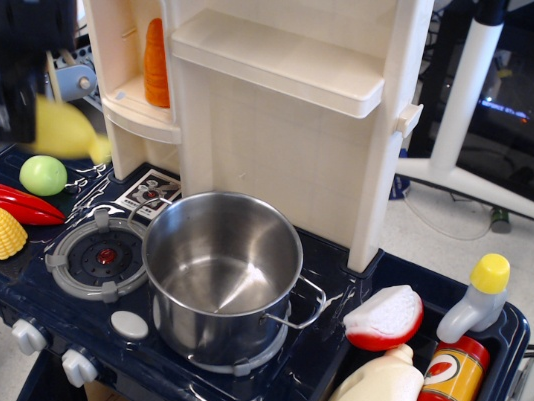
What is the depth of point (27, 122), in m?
0.35
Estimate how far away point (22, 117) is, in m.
0.33
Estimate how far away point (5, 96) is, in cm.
30.6
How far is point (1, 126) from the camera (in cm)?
31.5
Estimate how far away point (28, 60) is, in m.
0.31
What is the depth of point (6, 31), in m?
0.32
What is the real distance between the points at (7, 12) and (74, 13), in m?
0.03
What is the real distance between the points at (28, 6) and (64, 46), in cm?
2.7
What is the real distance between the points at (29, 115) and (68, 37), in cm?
4.7
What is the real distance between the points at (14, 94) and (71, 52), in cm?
3.8
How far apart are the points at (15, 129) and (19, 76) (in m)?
0.05
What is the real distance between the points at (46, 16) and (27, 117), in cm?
5.5
